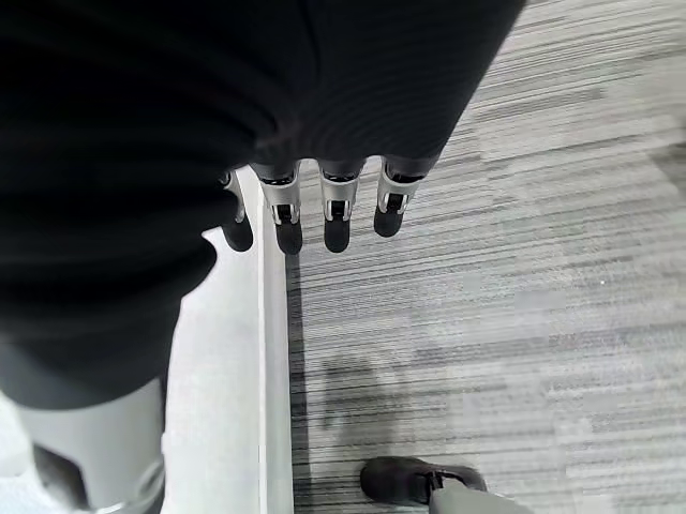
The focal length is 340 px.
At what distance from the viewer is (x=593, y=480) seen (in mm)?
504

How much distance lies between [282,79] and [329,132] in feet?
0.07

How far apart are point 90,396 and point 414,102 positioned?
10.5 cm

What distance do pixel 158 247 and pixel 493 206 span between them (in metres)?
0.65

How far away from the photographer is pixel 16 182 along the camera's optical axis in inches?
2.22

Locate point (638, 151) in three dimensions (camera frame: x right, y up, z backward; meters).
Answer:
(0.537, 0.211, -0.580)

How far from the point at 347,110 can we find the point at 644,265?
0.69m

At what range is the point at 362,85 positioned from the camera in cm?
6.8

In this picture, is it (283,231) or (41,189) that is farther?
(283,231)

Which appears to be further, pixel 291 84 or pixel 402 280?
pixel 402 280

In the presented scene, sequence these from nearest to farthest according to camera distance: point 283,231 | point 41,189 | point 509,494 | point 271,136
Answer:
point 41,189 < point 271,136 < point 283,231 < point 509,494

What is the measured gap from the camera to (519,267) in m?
0.58

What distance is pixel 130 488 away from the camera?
0.378 ft

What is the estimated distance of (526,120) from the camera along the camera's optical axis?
0.64m

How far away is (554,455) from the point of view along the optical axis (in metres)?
0.52

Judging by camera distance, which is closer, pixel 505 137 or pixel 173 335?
pixel 173 335

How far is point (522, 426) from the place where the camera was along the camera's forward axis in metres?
0.54

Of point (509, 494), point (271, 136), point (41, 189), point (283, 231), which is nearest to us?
point (41, 189)

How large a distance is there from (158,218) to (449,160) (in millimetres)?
681

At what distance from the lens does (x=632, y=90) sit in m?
0.60

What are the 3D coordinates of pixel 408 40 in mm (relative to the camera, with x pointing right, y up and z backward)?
(15, 41, -60)

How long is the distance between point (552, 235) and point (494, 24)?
0.63m

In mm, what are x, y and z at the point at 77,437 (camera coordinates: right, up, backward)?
(-70, -46, -95)
